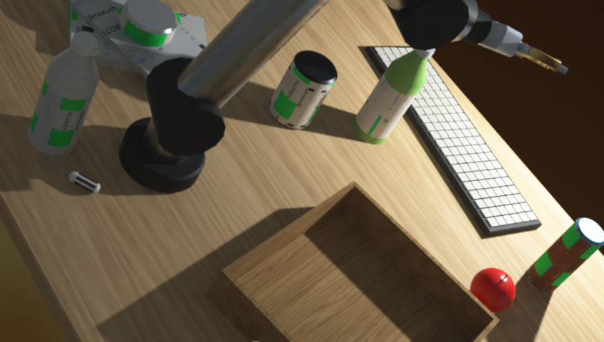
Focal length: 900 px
- Estimate how far from the lens the spot at pixel [32, 107] is.
Options: 2.27 metres | 1.24 metres
- 1.24 metres
- Depth estimate for the screwdriver near [79, 179], please.
Options: 2.44 metres | 0.57 metres | 1.18 metres | 0.27 metres
- 1.18 metres
- checking depth order, the spot at pixel [414, 322] or the spot at pixel [295, 27] nearer the camera?
Options: the spot at pixel [414, 322] | the spot at pixel [295, 27]
- the spot at pixel [295, 27]
- How far into the scene is the bottle near [392, 96], counting from the camera?
Options: 1.43 metres | 6.30 metres | 3.01 metres
- 1.43 metres
- what depth is the can near [148, 22] at
Options: 1.37 metres | 0.68 metres
- 1.37 metres
- depth of the spot at pixel [469, 308]
Options: 0.59 metres | 0.40 metres | 1.28 metres | 0.87 metres
- 1.28 metres
